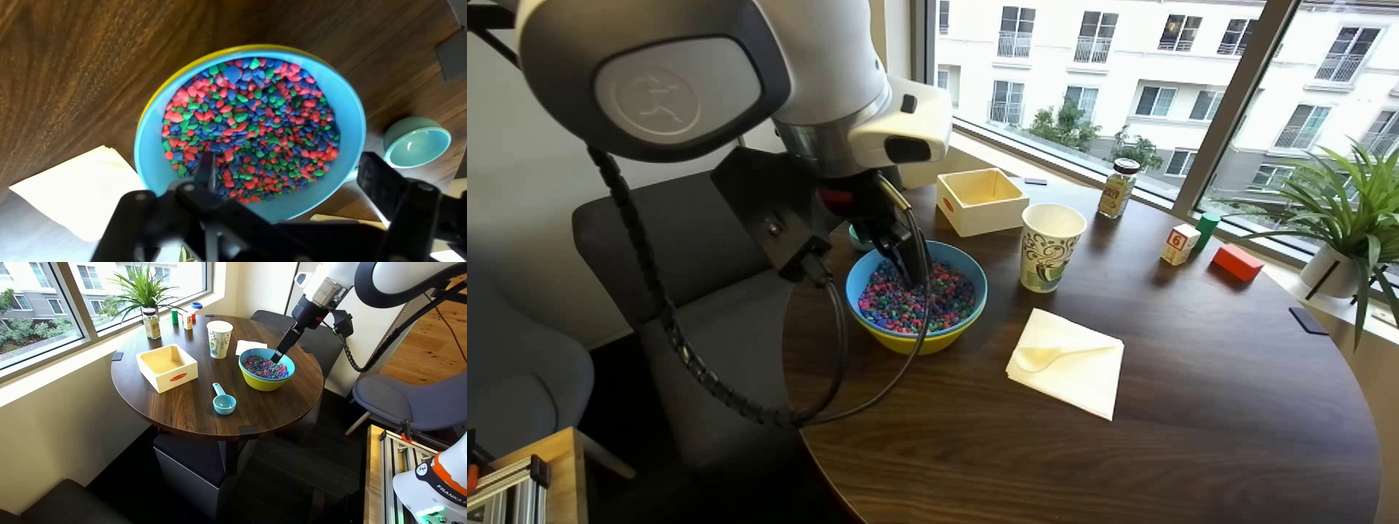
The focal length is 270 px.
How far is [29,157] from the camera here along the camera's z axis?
0.27 m

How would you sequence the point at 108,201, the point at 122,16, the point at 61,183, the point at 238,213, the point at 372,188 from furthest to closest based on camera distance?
the point at 108,201, the point at 61,183, the point at 122,16, the point at 372,188, the point at 238,213

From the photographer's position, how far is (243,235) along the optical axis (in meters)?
0.08

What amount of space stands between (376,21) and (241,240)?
9.06 inches

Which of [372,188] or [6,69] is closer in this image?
[372,188]

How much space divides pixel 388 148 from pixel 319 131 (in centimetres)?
10.7

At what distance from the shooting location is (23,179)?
283 mm

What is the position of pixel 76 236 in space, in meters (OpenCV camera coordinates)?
(-0.208, 0.137, 0.350)

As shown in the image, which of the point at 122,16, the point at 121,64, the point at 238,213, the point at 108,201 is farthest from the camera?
the point at 108,201

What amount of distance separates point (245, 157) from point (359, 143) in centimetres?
9.5

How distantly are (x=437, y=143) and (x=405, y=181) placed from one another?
0.20 meters

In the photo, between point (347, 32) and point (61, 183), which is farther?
point (61, 183)

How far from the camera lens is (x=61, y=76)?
223mm

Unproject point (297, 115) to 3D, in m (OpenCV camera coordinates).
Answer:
(0.053, -0.015, 0.229)

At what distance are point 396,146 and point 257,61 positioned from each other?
0.21 m

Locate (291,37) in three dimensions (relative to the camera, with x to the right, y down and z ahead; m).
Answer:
(0.048, -0.081, 0.229)

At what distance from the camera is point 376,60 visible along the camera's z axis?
0.25 metres

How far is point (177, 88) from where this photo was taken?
0.611 ft

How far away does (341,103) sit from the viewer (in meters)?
0.20

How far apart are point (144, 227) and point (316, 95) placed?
0.17 meters

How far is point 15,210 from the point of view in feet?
1.01

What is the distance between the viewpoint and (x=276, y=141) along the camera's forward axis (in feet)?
0.76

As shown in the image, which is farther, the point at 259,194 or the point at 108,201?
the point at 108,201
